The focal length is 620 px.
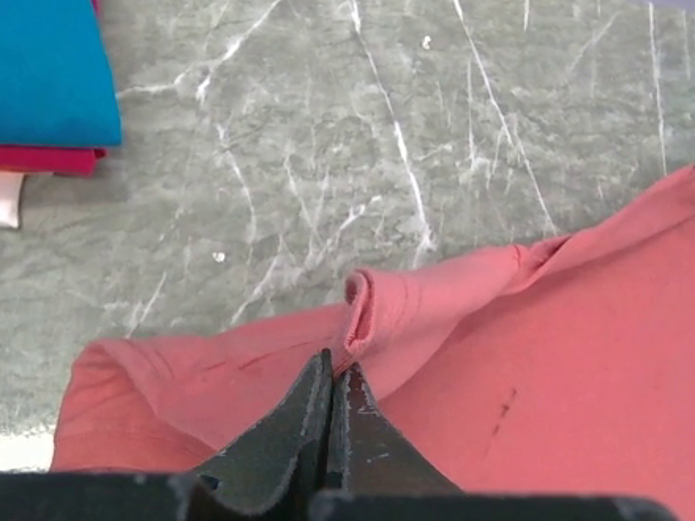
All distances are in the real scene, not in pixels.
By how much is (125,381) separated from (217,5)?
0.900 ft

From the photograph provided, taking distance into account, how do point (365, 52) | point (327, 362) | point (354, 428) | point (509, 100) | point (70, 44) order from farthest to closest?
point (509, 100) → point (365, 52) → point (70, 44) → point (327, 362) → point (354, 428)

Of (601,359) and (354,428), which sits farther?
(601,359)

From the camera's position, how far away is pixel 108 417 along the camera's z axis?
31.8 cm

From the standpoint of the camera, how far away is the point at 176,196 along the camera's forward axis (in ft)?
1.270

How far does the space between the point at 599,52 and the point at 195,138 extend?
38.9 centimetres

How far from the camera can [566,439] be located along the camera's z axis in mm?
413

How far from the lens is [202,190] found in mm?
394

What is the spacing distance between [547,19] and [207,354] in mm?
445

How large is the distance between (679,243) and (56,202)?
0.477 metres

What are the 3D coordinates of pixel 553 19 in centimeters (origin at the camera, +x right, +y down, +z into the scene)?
(18.8, -21.8, 56.9)

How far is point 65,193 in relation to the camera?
1.196ft

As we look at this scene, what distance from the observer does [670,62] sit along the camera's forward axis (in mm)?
608

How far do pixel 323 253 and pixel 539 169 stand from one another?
205 mm

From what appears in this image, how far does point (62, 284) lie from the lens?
0.345m

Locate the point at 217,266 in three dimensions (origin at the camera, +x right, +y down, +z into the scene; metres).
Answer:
(-0.079, 0.004, 0.380)

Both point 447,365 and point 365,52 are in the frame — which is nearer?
point 447,365

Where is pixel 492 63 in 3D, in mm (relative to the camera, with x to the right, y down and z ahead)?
(121, -163, 521)

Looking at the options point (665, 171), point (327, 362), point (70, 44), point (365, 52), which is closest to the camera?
point (327, 362)

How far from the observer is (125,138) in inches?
15.33

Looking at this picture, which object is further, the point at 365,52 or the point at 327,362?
the point at 365,52

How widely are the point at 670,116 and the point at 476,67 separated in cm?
20.9

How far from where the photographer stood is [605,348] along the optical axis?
448 mm
